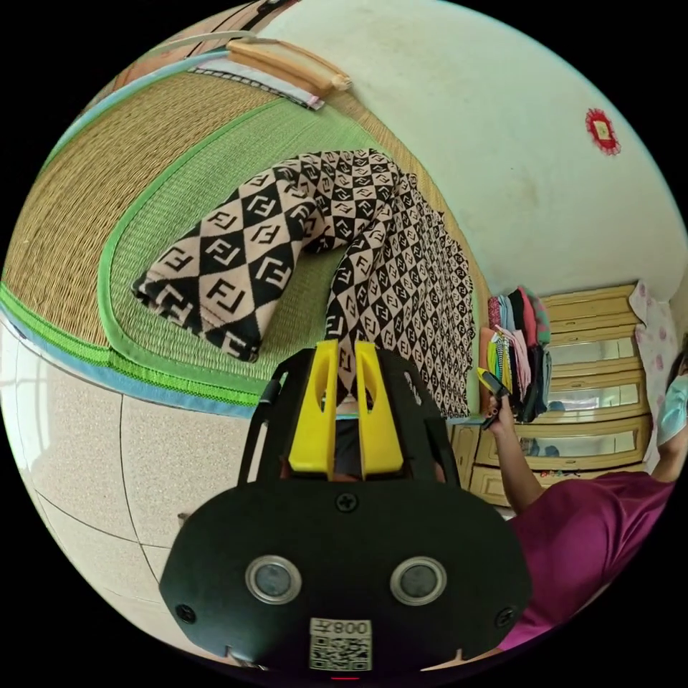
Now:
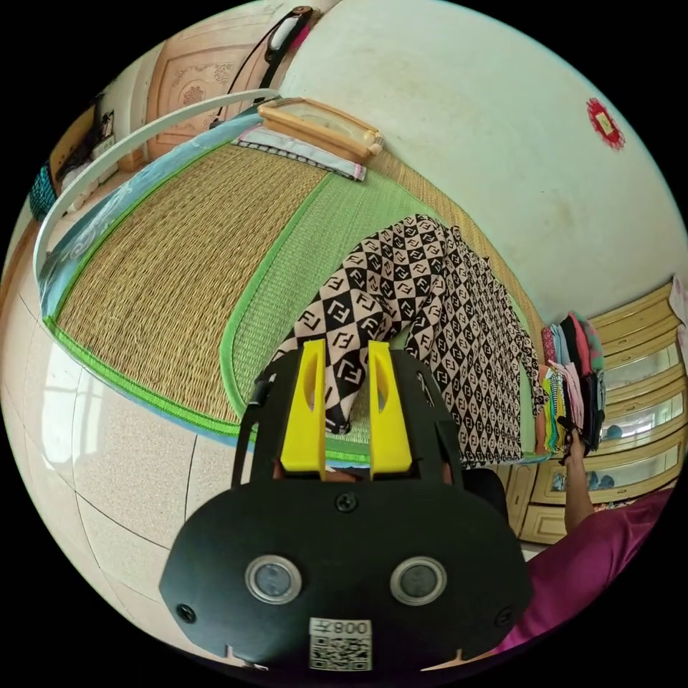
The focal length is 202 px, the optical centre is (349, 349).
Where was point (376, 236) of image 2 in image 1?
[318, 154]
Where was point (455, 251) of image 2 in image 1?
[408, 194]
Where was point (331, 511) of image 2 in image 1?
on the gripper
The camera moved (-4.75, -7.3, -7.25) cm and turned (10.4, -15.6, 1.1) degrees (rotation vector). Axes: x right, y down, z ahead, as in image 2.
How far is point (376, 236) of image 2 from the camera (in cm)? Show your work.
In image 1: (318, 154)
Lens distortion: too large to triangulate
Depth ≈ 45.9 cm
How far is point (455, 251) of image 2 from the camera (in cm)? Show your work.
In image 1: (408, 194)
Lens distortion: too large to triangulate
Depth ≈ 65.4 cm
